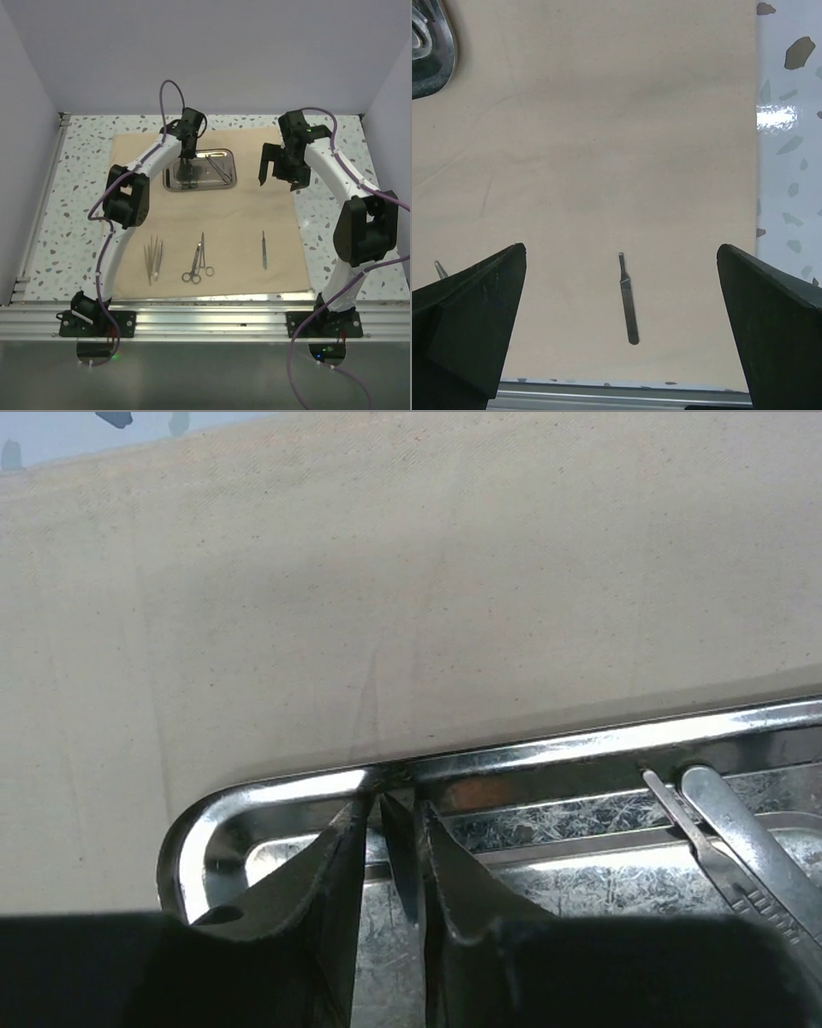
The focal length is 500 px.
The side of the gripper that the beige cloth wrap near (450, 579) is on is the right.
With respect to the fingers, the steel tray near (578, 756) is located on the right.
